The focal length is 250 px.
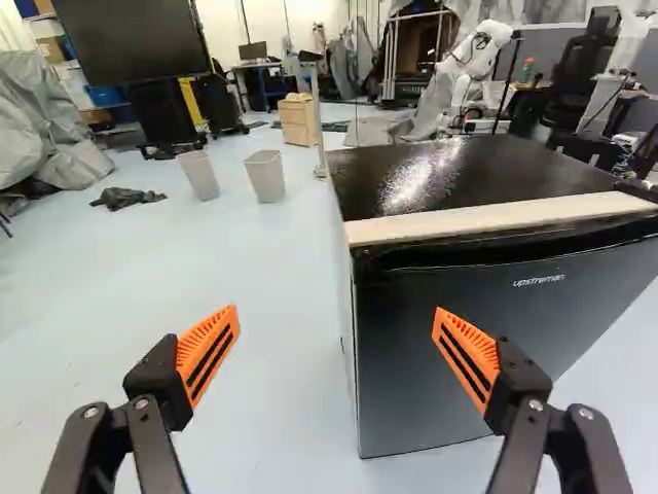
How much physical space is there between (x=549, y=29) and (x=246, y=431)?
3879mm

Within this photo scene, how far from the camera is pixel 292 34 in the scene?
6050mm

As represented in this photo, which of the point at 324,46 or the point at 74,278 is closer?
the point at 74,278

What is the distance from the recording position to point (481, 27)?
177.5cm

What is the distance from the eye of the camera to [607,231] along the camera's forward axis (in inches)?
11.85

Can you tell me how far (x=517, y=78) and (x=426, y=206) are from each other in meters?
3.240

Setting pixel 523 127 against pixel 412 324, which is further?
pixel 523 127

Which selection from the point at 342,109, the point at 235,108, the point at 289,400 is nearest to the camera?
the point at 289,400

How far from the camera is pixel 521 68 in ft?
7.979

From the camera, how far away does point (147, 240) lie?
1834 millimetres

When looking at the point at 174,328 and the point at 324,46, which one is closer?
the point at 174,328

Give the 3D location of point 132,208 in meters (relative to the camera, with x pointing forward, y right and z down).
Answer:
(2.311, -1.984, -0.459)

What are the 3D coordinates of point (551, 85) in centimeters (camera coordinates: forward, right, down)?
(193.7, 170.9, -138.1)

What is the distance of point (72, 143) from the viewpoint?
113.69 inches

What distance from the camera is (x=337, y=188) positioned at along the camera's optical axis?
1.364ft

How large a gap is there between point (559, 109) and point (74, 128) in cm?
509.0

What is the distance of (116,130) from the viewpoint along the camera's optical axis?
4704 millimetres

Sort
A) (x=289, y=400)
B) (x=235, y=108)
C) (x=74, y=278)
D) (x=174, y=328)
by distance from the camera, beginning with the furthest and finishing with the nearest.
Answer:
(x=235, y=108)
(x=74, y=278)
(x=174, y=328)
(x=289, y=400)

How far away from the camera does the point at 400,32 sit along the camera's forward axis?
4273 millimetres

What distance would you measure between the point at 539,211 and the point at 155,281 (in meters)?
1.794

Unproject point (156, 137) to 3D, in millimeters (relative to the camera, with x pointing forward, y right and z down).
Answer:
(3610, -2735, -1776)

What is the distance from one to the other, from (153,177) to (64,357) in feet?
8.598

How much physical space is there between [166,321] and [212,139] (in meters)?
4.218
